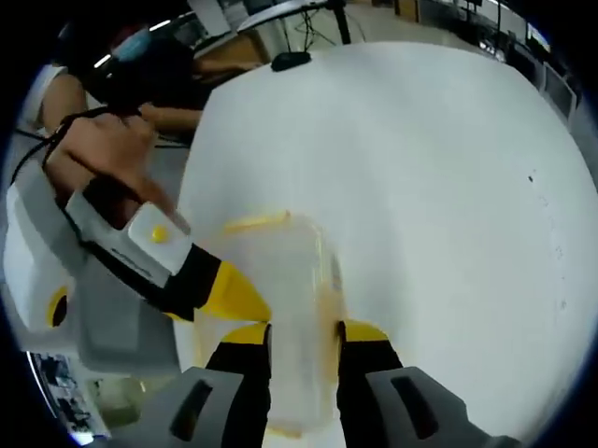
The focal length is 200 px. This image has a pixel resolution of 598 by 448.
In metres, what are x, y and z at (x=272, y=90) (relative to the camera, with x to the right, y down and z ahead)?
(-0.062, -0.288, 0.334)

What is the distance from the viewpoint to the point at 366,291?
17.7 centimetres

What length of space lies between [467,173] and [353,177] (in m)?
0.155

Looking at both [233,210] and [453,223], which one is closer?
[453,223]

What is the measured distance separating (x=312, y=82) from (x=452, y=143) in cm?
27.5

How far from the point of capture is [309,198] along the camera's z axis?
0.740 feet

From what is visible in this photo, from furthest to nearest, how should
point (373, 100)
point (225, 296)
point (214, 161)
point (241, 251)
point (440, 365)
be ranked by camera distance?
1. point (214, 161)
2. point (373, 100)
3. point (241, 251)
4. point (440, 365)
5. point (225, 296)

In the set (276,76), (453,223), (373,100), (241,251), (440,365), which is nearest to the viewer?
(440,365)

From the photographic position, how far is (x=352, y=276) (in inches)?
7.32

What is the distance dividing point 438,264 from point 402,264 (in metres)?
0.041

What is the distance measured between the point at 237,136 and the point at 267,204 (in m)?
0.163

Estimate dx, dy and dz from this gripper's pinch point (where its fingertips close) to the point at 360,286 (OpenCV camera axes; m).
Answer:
(0.045, 0.001, 0.053)

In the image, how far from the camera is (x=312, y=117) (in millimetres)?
271

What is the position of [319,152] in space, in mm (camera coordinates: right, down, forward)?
(22, -99, 244)

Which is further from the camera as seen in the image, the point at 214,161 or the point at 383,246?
the point at 214,161

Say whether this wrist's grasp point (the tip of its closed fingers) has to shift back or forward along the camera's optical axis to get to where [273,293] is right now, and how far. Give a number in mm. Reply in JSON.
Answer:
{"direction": "forward", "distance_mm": 72}

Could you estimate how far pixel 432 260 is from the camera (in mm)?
166

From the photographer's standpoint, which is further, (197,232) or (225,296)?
(197,232)

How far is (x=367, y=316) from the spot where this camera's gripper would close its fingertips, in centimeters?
7.3

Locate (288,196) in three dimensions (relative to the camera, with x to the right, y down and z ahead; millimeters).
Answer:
(-17, -38, 235)

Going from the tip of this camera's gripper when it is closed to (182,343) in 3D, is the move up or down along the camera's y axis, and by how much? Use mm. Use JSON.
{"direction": "down", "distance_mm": 114}

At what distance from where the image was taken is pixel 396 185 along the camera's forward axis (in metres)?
0.201

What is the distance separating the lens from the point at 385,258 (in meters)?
0.182

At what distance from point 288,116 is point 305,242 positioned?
0.215 meters

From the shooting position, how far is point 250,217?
0.241 meters

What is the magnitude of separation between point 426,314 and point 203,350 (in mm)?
267

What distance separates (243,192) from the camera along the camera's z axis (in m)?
0.258
